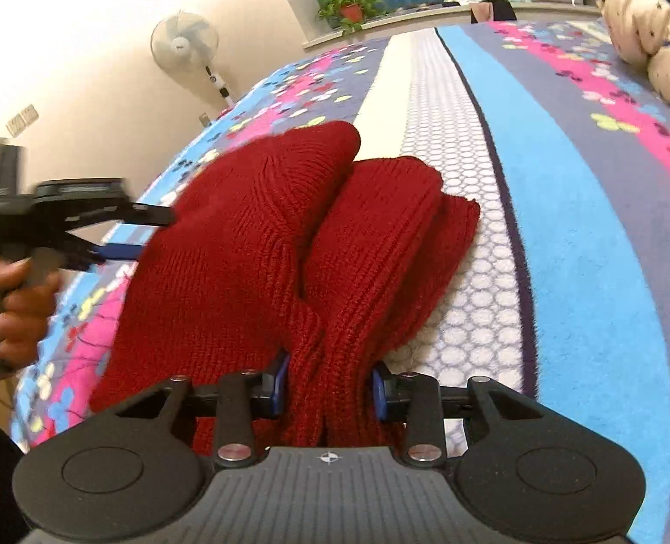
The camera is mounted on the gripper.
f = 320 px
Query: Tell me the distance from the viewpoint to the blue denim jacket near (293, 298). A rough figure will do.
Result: I don't see any blue denim jacket in this image.
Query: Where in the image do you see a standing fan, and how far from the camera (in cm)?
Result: (185, 39), 136 cm
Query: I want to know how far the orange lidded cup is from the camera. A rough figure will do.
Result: There isn't an orange lidded cup in this view.
